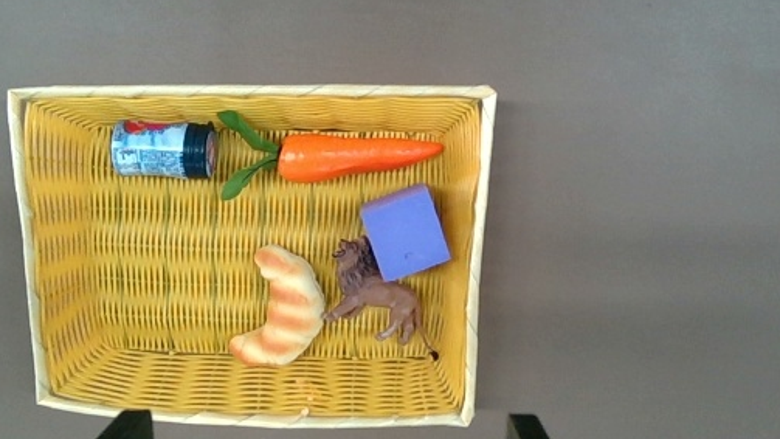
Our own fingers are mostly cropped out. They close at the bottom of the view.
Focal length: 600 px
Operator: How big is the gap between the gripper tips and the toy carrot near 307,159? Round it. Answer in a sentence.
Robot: Measured from the fingertips, the toy carrot near 307,159 is 37 cm away.
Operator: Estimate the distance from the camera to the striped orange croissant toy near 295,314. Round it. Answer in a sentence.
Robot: The camera is separated from the striped orange croissant toy near 295,314 by 53 cm.
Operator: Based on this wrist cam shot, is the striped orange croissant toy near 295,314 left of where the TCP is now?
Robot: yes
